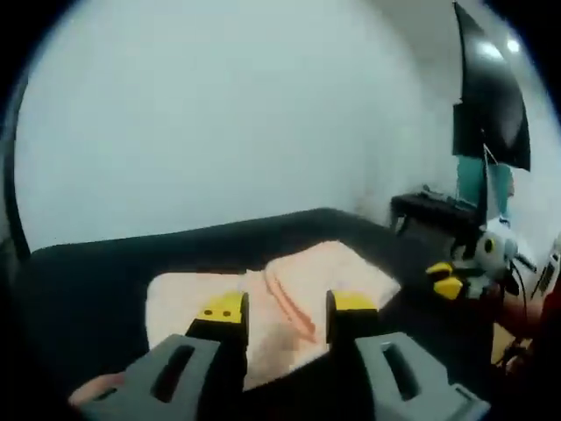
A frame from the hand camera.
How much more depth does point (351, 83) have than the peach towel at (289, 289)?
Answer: ~42.6 cm
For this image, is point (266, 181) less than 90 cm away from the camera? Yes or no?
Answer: Yes
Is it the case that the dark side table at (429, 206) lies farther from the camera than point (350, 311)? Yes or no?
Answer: Yes
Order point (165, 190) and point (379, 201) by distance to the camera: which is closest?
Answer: Point (165, 190)
